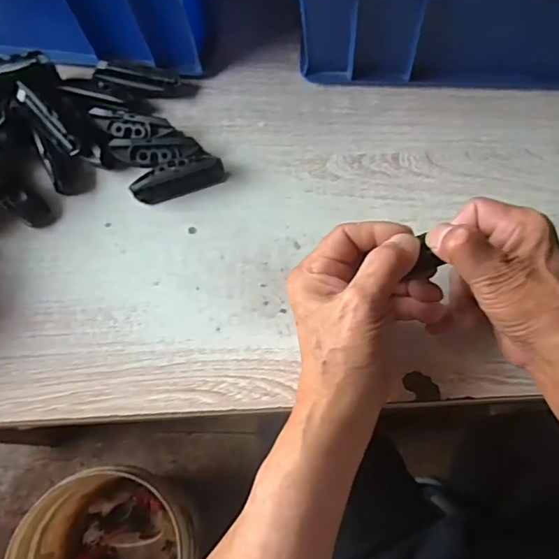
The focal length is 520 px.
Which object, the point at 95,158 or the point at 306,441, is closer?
the point at 306,441

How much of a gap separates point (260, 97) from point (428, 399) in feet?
0.948

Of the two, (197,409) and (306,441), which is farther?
(197,409)

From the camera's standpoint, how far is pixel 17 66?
43.4 cm

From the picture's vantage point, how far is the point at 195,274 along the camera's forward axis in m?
0.407

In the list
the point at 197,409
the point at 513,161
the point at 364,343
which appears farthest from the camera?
the point at 513,161

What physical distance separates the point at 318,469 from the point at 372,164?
0.810ft

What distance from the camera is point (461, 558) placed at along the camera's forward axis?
41.4 centimetres

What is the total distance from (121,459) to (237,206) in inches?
33.29

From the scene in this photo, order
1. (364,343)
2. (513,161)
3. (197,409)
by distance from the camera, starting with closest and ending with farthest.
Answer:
(364,343)
(197,409)
(513,161)

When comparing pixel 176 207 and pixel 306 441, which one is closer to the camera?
pixel 306 441

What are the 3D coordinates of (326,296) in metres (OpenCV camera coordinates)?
(0.030, 0.010, 0.315)

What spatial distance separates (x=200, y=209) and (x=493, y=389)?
10.32 inches

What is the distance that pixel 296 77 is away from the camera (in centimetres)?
45.7

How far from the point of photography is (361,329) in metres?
0.292

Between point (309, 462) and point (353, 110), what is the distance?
0.294 metres

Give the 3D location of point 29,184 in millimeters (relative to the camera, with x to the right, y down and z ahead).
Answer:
(-191, -75, 429)

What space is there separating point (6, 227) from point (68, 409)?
154 mm

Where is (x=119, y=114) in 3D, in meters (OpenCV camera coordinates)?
(-0.124, -0.132, 0.430)

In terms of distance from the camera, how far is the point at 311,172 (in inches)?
16.86

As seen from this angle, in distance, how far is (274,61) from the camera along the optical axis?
1.531 feet

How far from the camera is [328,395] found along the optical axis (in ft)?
0.981

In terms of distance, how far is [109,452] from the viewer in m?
1.098
